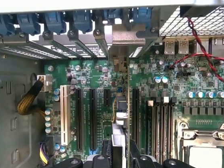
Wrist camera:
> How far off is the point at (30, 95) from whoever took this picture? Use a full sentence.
The point at (30, 95) is at a depth of 0.170 meters.
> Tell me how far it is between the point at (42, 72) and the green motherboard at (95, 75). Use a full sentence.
The green motherboard at (95, 75) lies at a distance from the point at (42, 72) of about 0.084 meters.
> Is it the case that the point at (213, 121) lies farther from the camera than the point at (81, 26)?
Yes.
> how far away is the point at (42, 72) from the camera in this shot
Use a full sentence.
Along the camera's viewing axis, the point at (42, 72) is 0.241 meters out.
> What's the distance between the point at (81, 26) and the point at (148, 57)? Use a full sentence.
The point at (148, 57) lies at a distance from the point at (81, 26) of about 0.137 meters.
